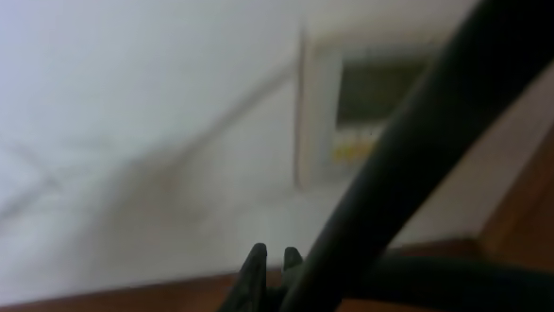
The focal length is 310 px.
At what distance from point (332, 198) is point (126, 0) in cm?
23.0

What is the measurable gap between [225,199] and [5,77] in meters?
0.173

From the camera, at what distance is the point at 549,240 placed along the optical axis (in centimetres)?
29.3

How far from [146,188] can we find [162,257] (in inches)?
4.00

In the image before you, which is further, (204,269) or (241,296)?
(204,269)

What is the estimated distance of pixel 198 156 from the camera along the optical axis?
9.47 inches

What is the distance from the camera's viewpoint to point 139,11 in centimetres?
16.9

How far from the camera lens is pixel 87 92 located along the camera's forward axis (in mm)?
193

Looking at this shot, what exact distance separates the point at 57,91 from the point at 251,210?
178 millimetres

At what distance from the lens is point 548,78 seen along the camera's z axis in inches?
9.63

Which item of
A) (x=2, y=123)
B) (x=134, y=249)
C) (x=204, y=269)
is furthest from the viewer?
(x=204, y=269)

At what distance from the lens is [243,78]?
0.671 ft

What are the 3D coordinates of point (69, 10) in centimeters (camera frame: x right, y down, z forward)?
(-11.2, -7.8, 16.3)

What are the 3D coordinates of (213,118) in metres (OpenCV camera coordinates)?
(-0.045, -0.027, 0.220)

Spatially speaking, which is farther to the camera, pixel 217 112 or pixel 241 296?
pixel 217 112

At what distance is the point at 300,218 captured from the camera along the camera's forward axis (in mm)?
314

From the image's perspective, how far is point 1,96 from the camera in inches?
7.31

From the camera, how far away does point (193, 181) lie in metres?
0.256

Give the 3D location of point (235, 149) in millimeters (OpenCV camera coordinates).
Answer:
(-33, -5, 242)

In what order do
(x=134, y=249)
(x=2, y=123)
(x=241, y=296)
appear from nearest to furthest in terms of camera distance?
(x=241, y=296) < (x=2, y=123) < (x=134, y=249)

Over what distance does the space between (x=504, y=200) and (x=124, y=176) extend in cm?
38.6

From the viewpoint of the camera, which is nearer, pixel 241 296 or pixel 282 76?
pixel 241 296

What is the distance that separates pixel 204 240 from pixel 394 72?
9.20 inches
